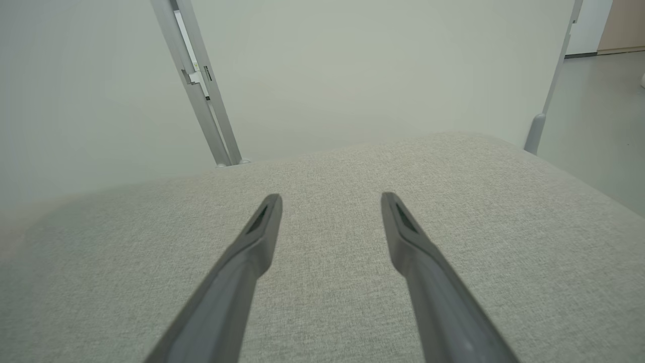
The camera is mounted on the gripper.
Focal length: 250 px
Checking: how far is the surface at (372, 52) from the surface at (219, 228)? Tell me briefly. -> Close to 22.2 in.
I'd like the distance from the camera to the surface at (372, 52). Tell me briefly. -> 24.5 in from the camera.
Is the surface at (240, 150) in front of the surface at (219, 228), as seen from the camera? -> nope
